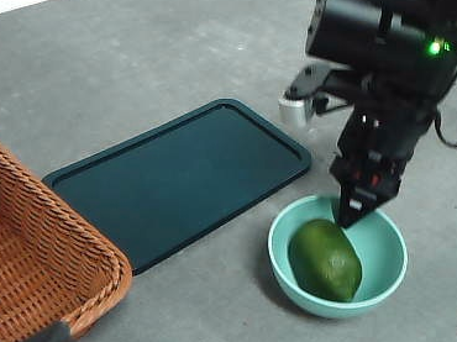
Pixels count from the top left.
Across the image, toward the avocado, which way does the wicker basket at (53, 269) need to go? Left or right?
Right.
Please indicate whether the round mint-green bowl at (374, 236) is to the left or right of the robot's gripper in the image.
Right.
